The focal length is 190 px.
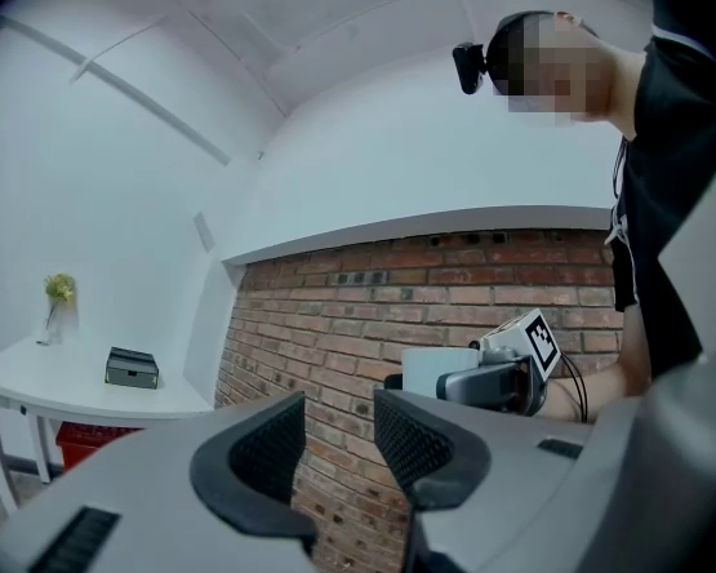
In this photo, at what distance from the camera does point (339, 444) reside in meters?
0.483

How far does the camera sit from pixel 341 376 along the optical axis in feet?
1.881

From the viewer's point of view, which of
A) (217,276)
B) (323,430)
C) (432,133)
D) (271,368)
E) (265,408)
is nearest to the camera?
(265,408)

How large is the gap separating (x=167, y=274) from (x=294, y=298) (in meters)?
0.788

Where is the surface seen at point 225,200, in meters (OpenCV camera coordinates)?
(-0.790, -0.537, 0.982)

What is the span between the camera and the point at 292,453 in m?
0.082

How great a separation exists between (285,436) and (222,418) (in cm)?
3.4

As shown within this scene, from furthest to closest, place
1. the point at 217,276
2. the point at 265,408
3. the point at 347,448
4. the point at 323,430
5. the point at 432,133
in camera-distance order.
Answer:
the point at 217,276
the point at 432,133
the point at 323,430
the point at 347,448
the point at 265,408

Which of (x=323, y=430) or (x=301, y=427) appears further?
(x=323, y=430)

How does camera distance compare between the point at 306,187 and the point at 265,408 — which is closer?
the point at 265,408

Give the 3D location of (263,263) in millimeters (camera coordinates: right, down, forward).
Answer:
(-515, -130, 995)

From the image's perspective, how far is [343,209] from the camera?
0.623 m

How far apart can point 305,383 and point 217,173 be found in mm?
1423

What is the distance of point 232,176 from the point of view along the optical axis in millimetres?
1020

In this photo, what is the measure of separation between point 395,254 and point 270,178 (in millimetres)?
936

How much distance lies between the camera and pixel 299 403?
94 millimetres

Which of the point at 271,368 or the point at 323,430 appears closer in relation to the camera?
the point at 323,430

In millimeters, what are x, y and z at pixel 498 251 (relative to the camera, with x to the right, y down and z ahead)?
(405, -107, 502)

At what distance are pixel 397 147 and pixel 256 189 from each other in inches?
36.18

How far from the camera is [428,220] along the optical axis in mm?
504

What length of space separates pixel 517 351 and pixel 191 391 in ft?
3.358

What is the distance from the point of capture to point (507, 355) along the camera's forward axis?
6.92 inches

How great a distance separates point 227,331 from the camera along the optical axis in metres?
0.952
